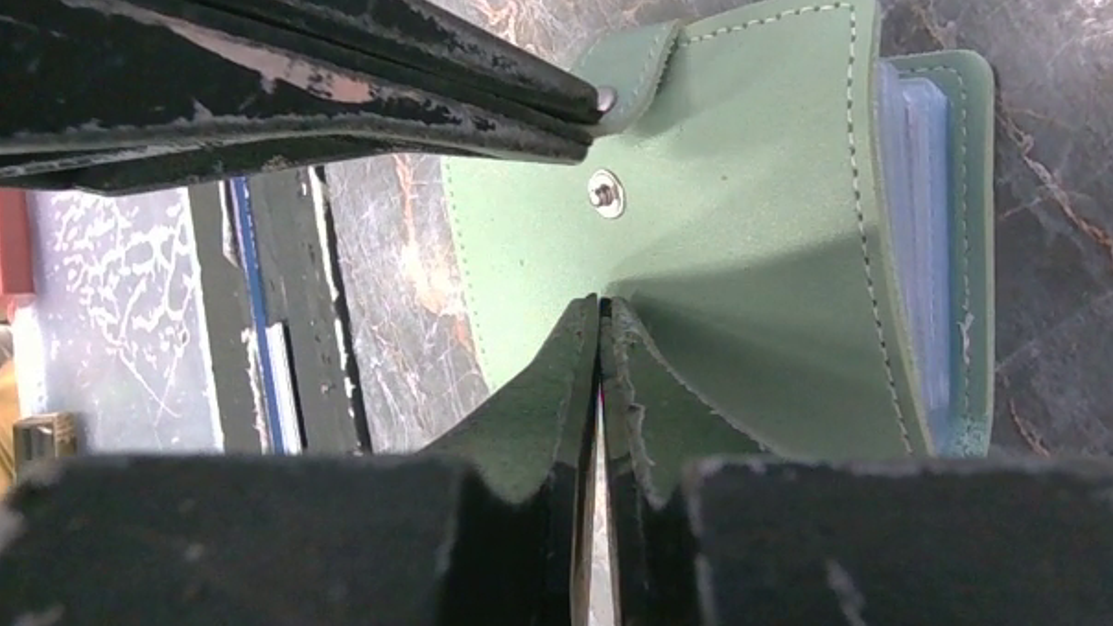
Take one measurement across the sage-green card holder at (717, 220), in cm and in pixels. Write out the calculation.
Real size ≈ 10.4 cm
Opposite edges: (452, 220), (992, 220)
Size in pixels = 992 − 452 = 540 px
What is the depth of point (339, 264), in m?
0.277
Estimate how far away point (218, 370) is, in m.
0.346
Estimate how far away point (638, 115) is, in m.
0.124
